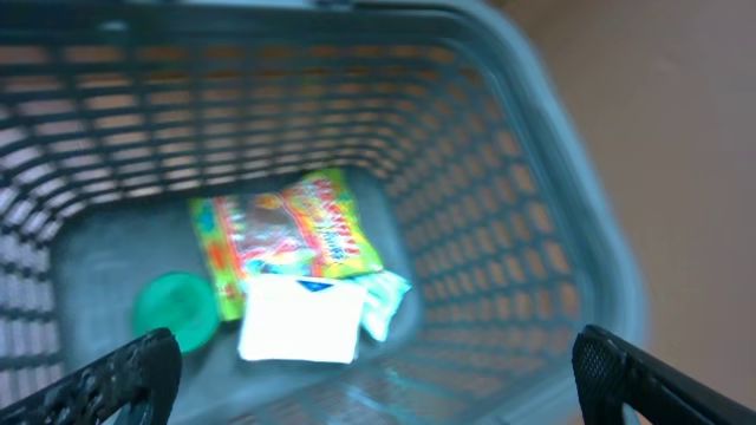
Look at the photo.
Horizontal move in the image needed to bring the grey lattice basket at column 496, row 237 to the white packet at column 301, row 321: left.
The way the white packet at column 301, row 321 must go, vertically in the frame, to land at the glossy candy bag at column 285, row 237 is up.
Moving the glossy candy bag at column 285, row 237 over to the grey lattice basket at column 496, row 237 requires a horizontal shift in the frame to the right.
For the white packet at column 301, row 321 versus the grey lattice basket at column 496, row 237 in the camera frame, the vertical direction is down.
